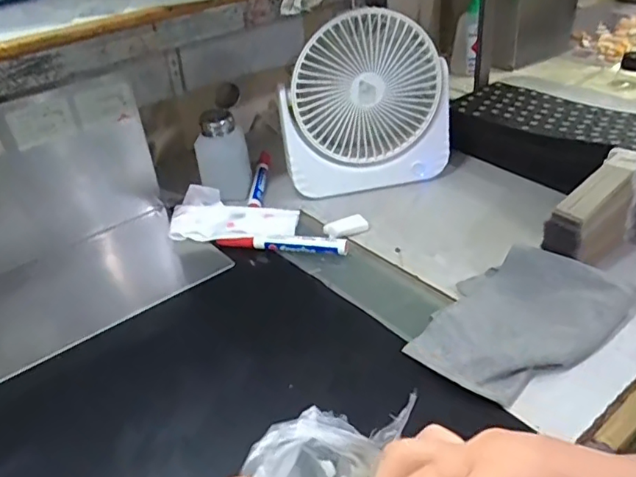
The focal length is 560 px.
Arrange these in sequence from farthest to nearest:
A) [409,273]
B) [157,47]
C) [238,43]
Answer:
[238,43]
[409,273]
[157,47]

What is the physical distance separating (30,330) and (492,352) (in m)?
0.529

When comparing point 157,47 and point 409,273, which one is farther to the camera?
point 409,273

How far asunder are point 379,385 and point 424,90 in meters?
0.369

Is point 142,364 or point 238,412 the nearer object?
point 238,412

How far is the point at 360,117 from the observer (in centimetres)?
65.8

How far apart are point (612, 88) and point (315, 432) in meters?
0.971

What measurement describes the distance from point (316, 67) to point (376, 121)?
0.319 feet

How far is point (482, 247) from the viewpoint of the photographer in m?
0.578

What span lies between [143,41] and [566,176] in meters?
0.476

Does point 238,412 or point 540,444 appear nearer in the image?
point 540,444

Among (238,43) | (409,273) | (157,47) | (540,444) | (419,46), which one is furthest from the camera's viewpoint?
(238,43)

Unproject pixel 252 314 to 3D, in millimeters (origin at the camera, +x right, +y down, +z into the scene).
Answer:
(-61, 71, 528)

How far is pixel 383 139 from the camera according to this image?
0.671 m

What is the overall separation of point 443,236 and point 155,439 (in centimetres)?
35.0

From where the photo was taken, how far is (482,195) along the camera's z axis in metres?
0.673

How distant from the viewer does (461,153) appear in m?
0.765

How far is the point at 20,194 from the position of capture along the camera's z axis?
60.8cm

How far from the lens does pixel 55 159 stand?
1.998 feet

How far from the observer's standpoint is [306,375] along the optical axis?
45.7 centimetres

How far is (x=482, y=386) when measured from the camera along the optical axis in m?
0.420

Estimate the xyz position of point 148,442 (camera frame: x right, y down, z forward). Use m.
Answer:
(-0.123, 0.148, 0.411)

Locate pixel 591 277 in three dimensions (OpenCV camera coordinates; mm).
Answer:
(238, 34, 490)
